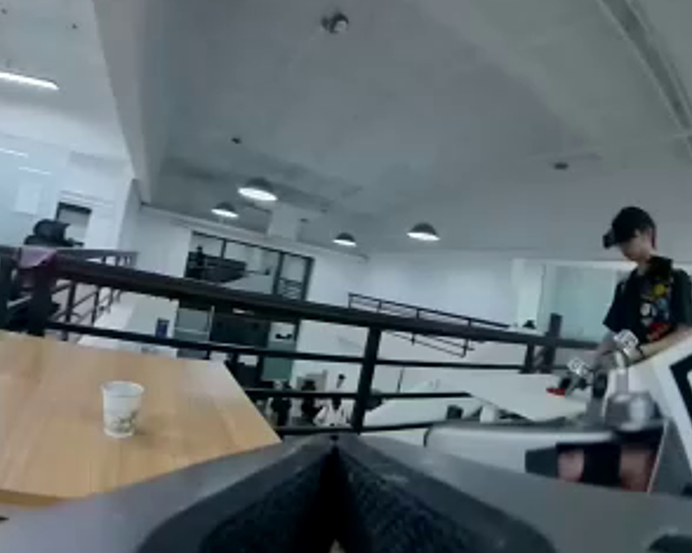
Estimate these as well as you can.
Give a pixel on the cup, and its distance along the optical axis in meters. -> column 121, row 408, 0.56 meters
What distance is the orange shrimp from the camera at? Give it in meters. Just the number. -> orange shrimp not visible
